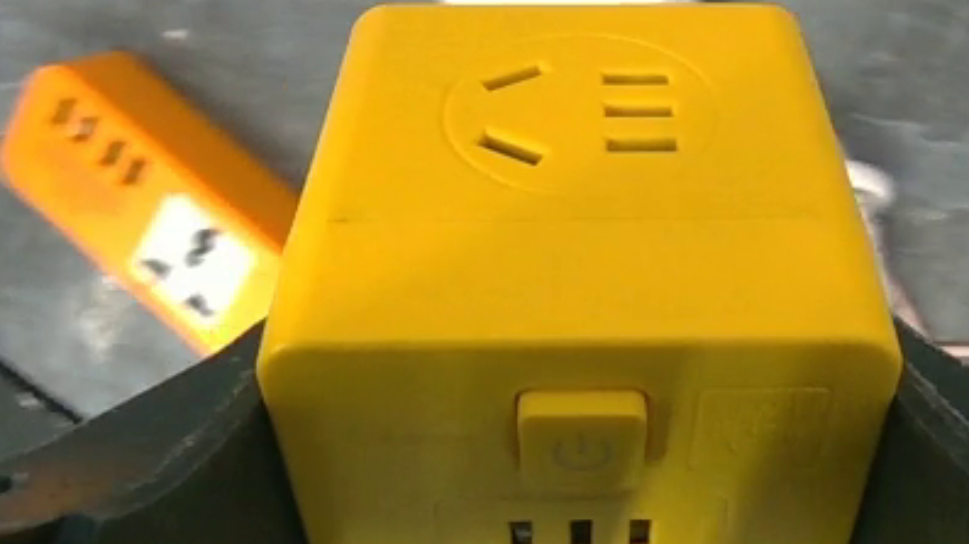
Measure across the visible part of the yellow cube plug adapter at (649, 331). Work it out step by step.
Actual span ~ 5.6 cm
Opposite edges: (264, 335), (894, 330)
Apparent span = sqrt((894 - 264)**2 + (335 - 330)**2) = 630 px
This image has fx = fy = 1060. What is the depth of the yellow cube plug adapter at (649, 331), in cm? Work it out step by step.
Depth = focal length * actual span / apparent span = 1060 * 5.6 / 630 = 9.4 cm
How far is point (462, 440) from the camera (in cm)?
9.8
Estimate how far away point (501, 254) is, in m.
0.100
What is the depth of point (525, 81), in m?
0.121
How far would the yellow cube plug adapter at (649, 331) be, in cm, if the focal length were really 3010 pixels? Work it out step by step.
Depth = focal length * actual span / apparent span = 3010 * 5.6 / 630 = 26.8 cm
